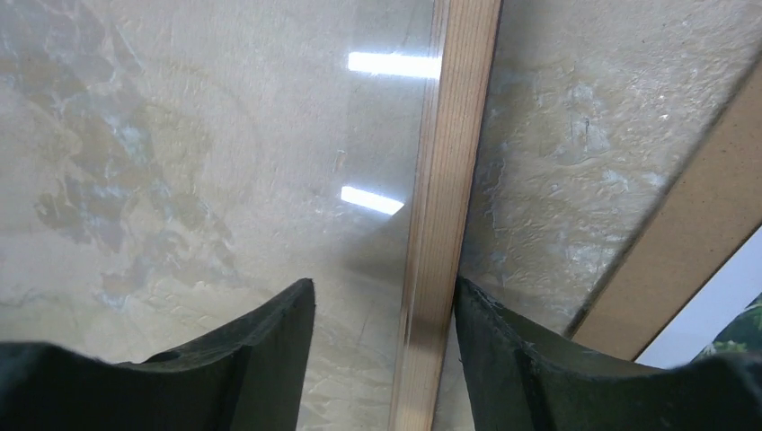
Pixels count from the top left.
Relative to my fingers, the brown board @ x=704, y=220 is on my right.
